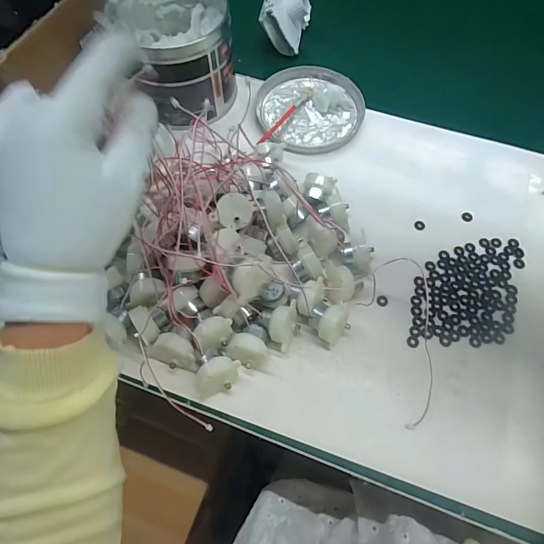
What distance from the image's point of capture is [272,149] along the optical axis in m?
0.398

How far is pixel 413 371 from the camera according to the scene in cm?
32.6

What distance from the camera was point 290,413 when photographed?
0.314 m

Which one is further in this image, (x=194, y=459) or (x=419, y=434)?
(x=194, y=459)

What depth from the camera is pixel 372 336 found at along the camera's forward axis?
341 millimetres

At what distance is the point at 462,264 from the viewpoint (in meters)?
0.369

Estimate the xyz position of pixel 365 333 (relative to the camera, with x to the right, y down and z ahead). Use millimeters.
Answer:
(86, 56, 342)

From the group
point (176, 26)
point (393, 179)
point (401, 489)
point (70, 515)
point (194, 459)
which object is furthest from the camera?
point (194, 459)

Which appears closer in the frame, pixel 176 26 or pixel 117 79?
pixel 117 79

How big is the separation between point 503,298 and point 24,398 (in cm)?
38.4

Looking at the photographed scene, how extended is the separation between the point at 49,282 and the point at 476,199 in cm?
40.1

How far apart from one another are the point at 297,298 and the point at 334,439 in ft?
0.389

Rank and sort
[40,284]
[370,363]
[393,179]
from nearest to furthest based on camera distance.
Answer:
[40,284] → [370,363] → [393,179]

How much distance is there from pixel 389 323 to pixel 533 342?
5.07 inches

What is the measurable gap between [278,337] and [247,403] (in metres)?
0.060

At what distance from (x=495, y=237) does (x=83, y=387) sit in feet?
1.276

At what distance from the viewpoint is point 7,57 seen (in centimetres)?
34.0

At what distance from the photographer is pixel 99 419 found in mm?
238

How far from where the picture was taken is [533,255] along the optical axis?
1.215 ft

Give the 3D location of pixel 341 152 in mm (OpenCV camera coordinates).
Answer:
(80, -137, 423)

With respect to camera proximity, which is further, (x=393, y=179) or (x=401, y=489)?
(x=393, y=179)

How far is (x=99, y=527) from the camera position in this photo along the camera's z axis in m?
0.244

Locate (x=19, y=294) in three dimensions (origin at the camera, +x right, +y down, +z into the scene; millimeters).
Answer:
(-129, 12, 193)
